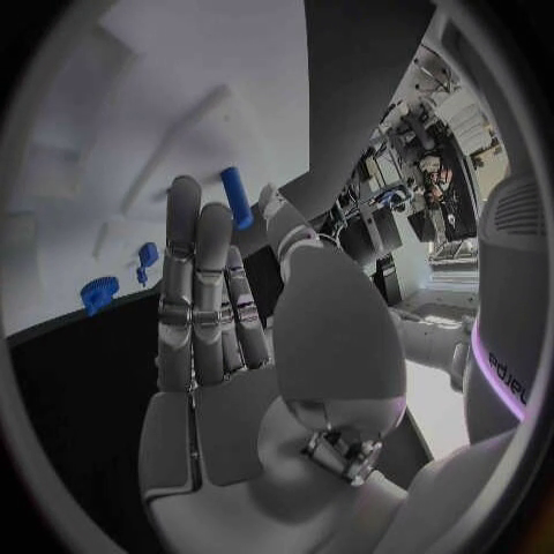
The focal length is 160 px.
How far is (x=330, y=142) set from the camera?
0.159m

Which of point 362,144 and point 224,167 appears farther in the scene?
point 362,144

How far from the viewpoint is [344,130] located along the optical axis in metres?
0.143

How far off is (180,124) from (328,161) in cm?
20.8

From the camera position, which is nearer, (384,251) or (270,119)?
(270,119)

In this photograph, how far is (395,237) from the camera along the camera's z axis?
1.020m

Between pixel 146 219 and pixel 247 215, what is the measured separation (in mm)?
99

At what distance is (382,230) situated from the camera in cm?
105.8

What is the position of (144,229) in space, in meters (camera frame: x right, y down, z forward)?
(-0.129, -0.038, 0.123)

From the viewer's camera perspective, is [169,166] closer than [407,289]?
Yes

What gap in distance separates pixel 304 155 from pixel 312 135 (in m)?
0.027

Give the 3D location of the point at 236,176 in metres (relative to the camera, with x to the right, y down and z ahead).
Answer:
(-0.031, -0.067, 0.118)

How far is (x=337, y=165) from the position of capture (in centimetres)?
22.7

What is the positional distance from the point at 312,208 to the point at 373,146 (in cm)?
100.1

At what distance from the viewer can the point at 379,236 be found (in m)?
1.023

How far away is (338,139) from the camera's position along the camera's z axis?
15.6 centimetres

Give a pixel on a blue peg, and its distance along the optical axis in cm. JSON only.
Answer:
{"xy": [236, 196], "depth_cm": 11.6}

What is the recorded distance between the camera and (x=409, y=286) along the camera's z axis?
249.8 centimetres
